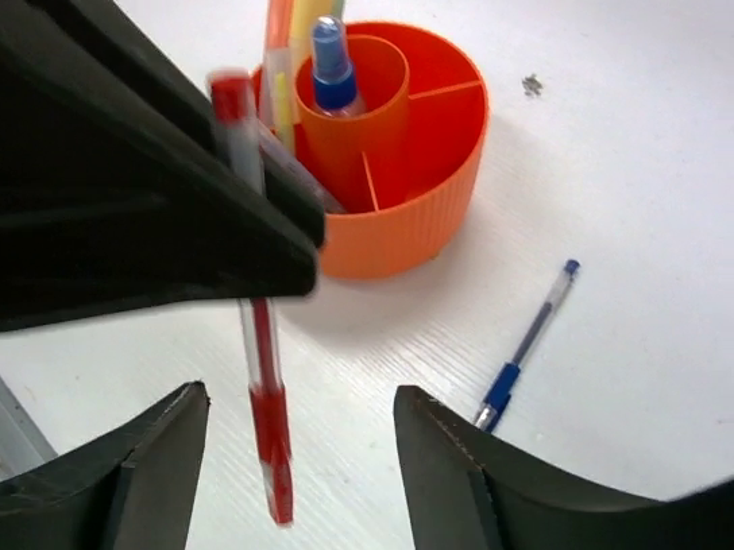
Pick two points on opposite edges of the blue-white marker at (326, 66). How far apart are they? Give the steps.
Actual size ≈ 2.0 cm
Edges: (312, 68), (353, 64)
Size in the image = √((353 - 312)² + (68 - 64)²) = 41 px
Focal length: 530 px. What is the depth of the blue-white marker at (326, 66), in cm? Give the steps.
Distance from the camera = focal length × actual size / size in the image = 530 × 2.0 / 41 = 25.9 cm
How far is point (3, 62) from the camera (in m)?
0.081
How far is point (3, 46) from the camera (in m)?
0.080
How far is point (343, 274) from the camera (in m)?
0.337
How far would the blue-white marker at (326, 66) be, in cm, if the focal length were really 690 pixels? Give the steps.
Distance from the camera = focal length × actual size / size in the image = 690 × 2.0 / 41 = 33.7 cm
